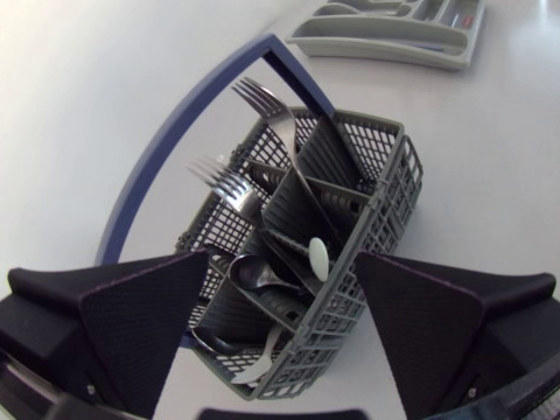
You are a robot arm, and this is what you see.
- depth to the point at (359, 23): 388 millimetres
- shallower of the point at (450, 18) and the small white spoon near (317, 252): The small white spoon near (317, 252)
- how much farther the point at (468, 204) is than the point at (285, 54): 65 millimetres
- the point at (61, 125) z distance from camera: 444 millimetres
